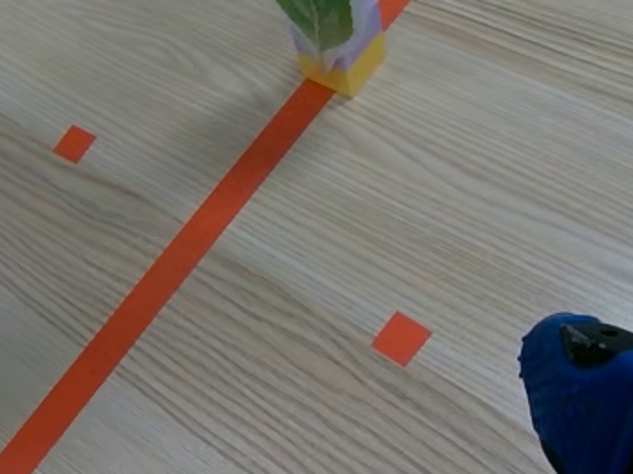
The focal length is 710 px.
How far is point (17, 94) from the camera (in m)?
0.418
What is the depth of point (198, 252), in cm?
35.0
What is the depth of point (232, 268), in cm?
34.3
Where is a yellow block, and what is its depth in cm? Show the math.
Location: (348, 80)
Edges: (313, 79), (382, 60)
Size in the image = √((382 - 313)² + (79 - 60)²) = 72 px
Real size ≈ 3.8 cm
Distance = focal length × real size / size in the image = 710 × 3.8 / 72 = 37.5 cm
